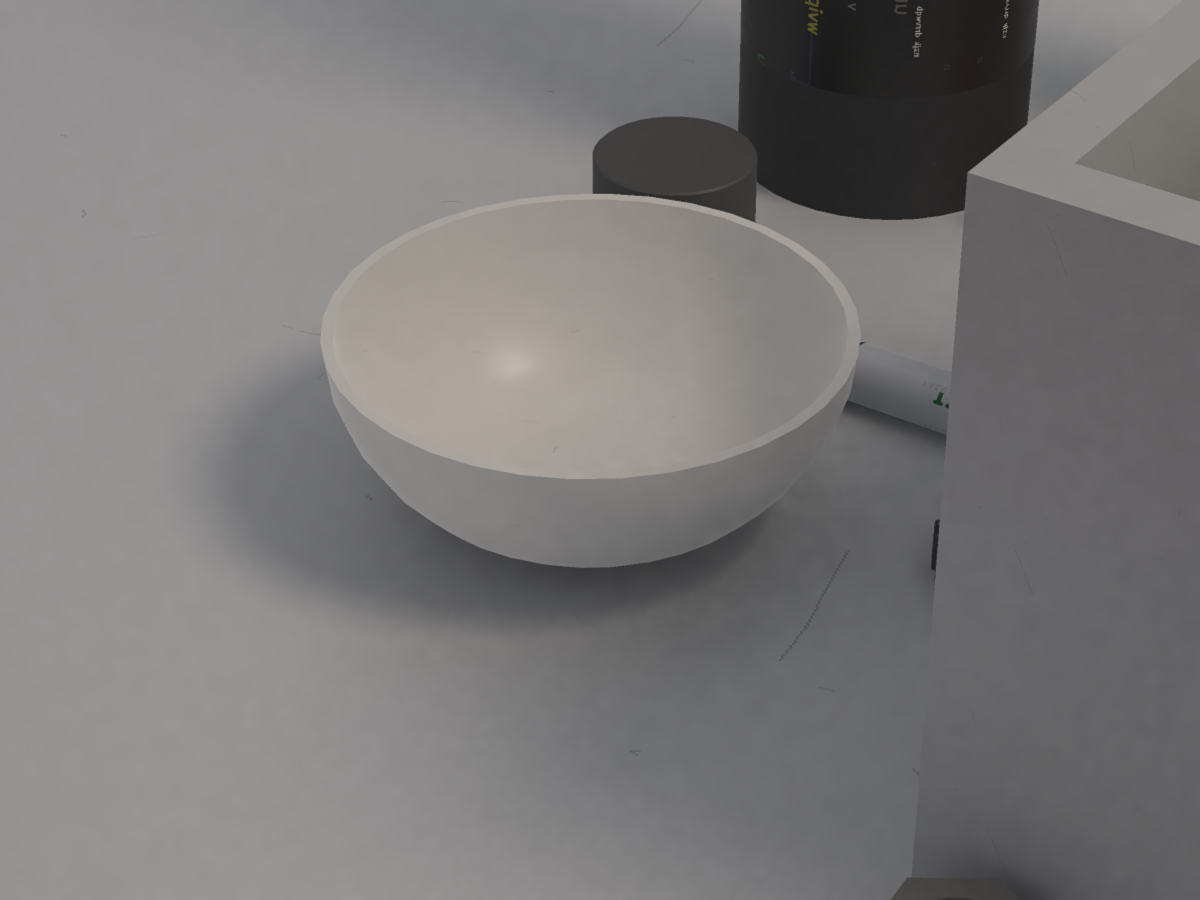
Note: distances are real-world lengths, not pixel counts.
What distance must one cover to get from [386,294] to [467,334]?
1.12 inches

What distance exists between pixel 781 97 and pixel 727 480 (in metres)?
0.212

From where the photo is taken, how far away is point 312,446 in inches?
28.22

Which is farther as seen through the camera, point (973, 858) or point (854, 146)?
point (854, 146)

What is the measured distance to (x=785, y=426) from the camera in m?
0.634

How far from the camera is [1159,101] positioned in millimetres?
511

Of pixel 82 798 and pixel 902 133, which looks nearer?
pixel 82 798

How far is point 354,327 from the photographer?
690 millimetres

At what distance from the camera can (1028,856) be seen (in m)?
0.555

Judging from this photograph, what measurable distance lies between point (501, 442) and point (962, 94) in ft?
0.606

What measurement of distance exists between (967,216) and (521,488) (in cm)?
16.4

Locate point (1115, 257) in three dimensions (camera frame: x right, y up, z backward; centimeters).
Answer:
(8.9, 3.3, -47.4)

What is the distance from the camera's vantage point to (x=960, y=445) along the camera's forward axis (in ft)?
1.689

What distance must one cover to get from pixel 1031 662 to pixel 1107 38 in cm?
43.1

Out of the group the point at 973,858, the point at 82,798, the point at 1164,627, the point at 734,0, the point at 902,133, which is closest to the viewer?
the point at 1164,627

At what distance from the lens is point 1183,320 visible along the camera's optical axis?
1.548ft

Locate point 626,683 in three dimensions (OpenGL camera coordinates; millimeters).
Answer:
(6, -54, -636)

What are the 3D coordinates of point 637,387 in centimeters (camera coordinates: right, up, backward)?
(1.0, 1.6, -72.5)

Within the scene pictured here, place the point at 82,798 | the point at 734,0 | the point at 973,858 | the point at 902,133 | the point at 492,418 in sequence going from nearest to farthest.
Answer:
the point at 973,858 < the point at 82,798 < the point at 492,418 < the point at 902,133 < the point at 734,0

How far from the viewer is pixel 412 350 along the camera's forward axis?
0.709 metres

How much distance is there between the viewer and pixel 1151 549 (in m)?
0.499

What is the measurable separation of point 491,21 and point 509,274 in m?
0.223

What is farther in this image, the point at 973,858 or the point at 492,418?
the point at 492,418
